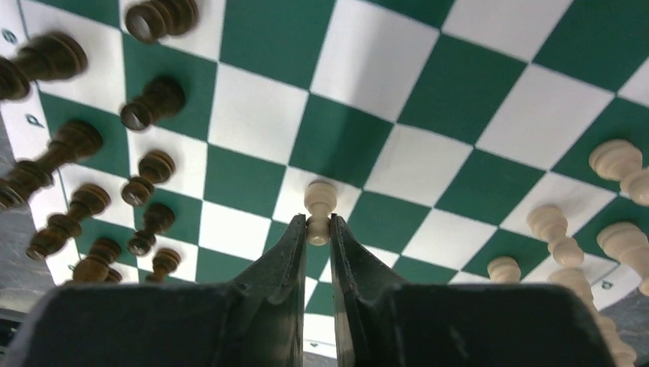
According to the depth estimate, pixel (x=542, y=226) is 15.4 centimetres from the camera.
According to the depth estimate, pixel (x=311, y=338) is 24.5 centimetres from the camera.
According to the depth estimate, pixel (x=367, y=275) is 8.1 centimetres from the camera.
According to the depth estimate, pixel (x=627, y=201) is 15.2 centimetres from the camera.
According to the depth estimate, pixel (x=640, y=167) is 12.7 centimetres from the camera.
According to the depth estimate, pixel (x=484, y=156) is 14.3 centimetres from the camera.
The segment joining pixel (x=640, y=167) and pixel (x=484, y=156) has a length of 5.6 centimetres.
